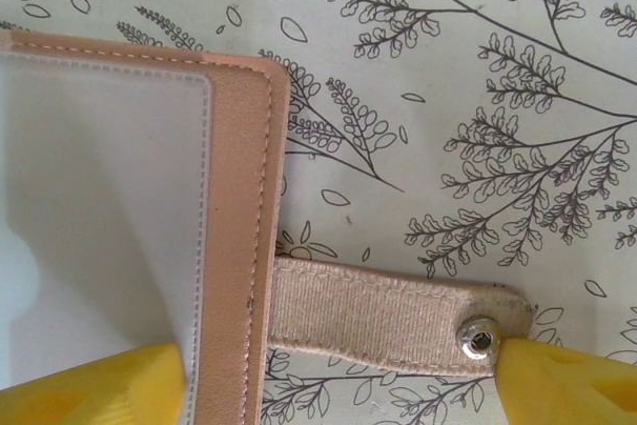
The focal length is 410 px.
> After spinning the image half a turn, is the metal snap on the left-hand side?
Yes.
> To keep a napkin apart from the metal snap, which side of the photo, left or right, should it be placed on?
Left.
